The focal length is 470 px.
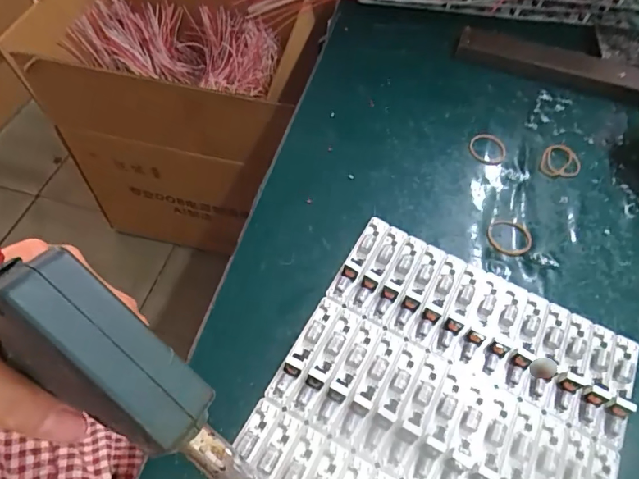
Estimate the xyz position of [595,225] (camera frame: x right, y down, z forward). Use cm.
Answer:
(20.7, -1.1, 34.9)

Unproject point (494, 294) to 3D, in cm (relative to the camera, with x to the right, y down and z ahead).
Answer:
(11.8, 3.7, 31.3)

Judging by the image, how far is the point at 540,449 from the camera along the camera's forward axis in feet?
0.866

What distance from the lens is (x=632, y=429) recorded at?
271 mm

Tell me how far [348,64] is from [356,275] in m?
0.264

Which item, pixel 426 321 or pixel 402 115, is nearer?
pixel 426 321

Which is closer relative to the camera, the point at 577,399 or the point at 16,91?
the point at 577,399

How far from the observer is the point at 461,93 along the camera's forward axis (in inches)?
16.65

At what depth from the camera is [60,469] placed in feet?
1.124

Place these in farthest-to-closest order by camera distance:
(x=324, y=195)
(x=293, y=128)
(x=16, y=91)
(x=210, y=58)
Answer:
(x=16, y=91) → (x=210, y=58) → (x=293, y=128) → (x=324, y=195)

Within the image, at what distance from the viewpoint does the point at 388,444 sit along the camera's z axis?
261mm

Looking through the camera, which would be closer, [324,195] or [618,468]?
[618,468]

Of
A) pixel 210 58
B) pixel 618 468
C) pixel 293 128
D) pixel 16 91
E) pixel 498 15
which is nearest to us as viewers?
pixel 618 468

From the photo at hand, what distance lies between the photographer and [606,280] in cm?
32.6

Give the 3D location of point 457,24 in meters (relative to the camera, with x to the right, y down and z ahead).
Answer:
(0.144, -0.225, 0.485)

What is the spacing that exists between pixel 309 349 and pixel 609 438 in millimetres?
180

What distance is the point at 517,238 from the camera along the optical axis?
34.1 centimetres

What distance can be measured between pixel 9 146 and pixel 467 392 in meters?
1.439

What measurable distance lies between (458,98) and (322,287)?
22.9cm

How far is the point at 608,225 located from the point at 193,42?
3.188 feet

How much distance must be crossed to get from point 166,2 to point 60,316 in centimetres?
108.5

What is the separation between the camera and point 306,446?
260 millimetres

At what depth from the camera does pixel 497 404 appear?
277 millimetres
